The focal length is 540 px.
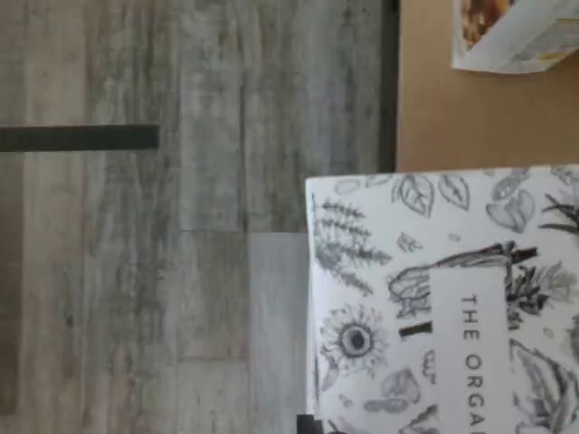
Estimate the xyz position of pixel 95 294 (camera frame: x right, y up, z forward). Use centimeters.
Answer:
(-15.2, -5.1, 41.2)

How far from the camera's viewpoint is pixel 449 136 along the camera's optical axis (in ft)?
1.112

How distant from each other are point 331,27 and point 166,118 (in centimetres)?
14.3

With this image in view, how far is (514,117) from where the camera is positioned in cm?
33.8

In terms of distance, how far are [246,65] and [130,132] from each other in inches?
3.99

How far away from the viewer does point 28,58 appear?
41.8cm

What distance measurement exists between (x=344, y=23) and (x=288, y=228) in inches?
6.34

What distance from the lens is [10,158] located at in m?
0.416

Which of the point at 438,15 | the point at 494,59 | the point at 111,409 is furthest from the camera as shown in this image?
the point at 111,409

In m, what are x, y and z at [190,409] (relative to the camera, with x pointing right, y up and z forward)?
(-0.080, -0.136, 0.409)

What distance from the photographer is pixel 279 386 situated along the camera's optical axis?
16.12 inches

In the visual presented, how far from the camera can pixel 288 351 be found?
0.410 m

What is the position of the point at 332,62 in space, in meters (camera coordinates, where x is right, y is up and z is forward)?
(0.027, 0.125, 0.416)

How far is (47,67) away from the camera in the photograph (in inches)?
16.43

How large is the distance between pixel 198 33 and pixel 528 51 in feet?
0.784

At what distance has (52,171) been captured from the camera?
16.34 inches

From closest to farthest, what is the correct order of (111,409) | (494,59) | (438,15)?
(494,59) → (438,15) → (111,409)

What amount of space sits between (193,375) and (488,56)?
296 millimetres

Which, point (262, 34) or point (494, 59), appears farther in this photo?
point (262, 34)

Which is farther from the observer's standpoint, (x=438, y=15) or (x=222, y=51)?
(x=222, y=51)

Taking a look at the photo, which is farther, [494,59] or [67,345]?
[67,345]

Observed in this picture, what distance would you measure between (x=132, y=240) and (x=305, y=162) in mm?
143

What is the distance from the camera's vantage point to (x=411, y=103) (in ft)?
1.115
